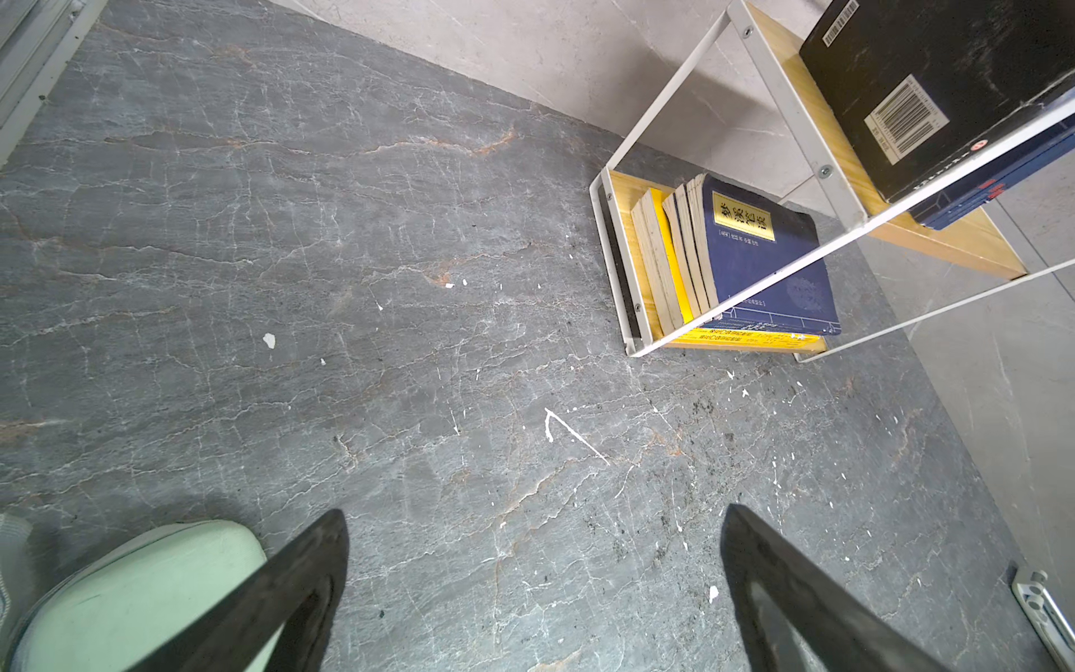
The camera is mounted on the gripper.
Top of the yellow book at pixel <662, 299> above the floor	51 millimeters
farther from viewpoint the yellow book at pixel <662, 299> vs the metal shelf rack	the yellow book
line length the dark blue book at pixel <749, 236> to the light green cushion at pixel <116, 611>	470 millimeters
